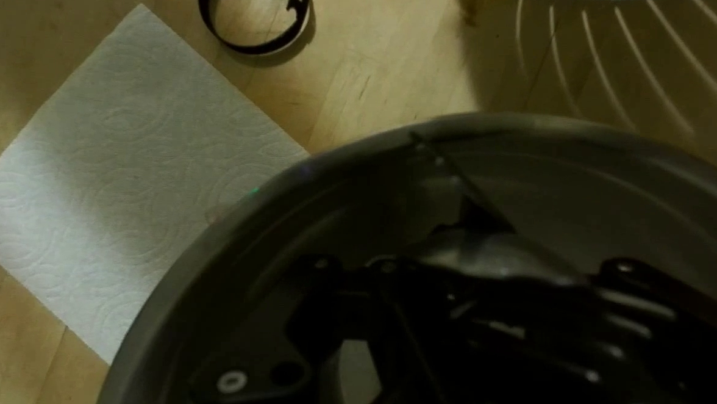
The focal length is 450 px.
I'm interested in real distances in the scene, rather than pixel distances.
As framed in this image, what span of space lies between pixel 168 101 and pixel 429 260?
0.690 feet

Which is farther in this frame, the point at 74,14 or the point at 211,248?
the point at 74,14

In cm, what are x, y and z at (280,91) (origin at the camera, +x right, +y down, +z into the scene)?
(-4.7, -6.6, 27.1)

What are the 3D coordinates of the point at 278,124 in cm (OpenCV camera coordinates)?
(-4.8, -4.7, 27.1)

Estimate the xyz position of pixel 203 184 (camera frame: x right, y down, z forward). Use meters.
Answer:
(-0.093, -0.011, 0.272)

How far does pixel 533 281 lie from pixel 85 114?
0.273m

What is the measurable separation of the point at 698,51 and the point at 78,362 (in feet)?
1.370

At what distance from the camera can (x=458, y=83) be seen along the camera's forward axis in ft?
0.875

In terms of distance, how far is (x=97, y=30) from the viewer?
27.6 centimetres

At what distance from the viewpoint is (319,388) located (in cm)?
9.5

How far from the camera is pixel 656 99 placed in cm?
26.2

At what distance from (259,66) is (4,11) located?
0.160 metres

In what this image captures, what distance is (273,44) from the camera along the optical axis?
26.6 centimetres

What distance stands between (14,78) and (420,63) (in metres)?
0.248

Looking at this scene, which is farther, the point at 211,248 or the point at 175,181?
the point at 175,181

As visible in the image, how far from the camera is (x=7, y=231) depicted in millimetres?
278

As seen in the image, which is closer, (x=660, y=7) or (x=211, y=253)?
(x=211, y=253)

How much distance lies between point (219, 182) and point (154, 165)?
0.040m

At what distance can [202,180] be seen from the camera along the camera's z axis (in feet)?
0.892

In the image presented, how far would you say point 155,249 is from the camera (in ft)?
0.897

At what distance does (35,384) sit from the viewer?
280mm
